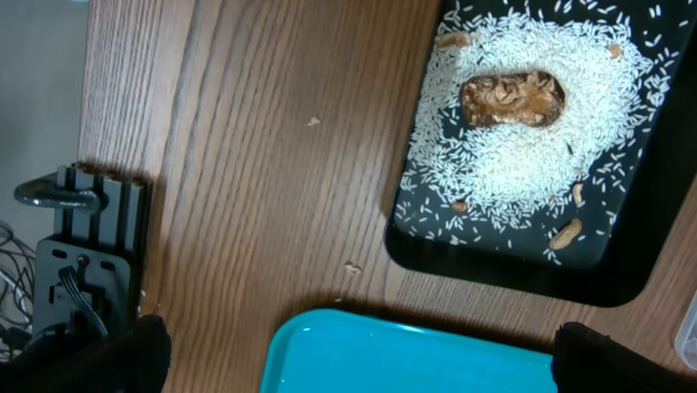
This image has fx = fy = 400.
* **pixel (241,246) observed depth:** 0.319 m
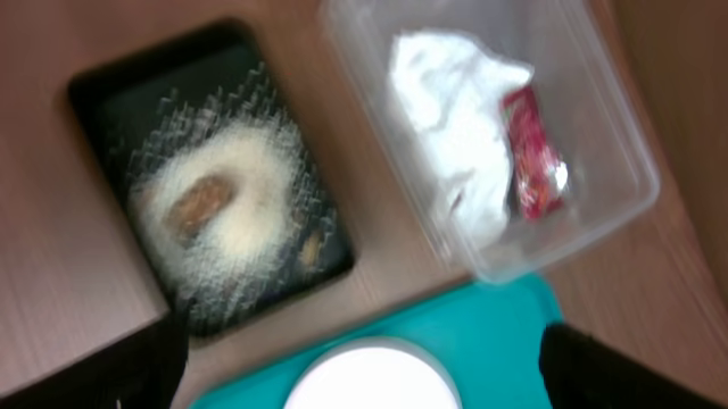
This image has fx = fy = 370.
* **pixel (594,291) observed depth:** 0.425 m
